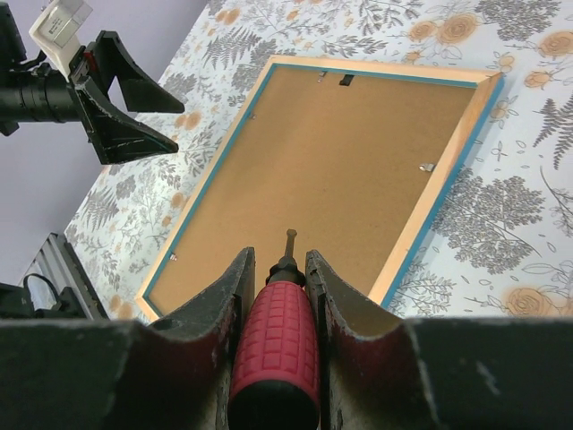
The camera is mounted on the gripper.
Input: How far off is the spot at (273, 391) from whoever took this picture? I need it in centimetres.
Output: 8.2 cm
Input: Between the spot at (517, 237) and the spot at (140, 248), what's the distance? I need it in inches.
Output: 21.3 in
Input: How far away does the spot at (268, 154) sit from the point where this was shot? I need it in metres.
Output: 0.487 m
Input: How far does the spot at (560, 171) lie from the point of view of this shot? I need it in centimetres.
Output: 29.4 cm
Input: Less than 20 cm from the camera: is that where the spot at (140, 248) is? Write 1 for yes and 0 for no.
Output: 0
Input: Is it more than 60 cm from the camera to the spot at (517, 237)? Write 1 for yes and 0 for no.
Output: 0
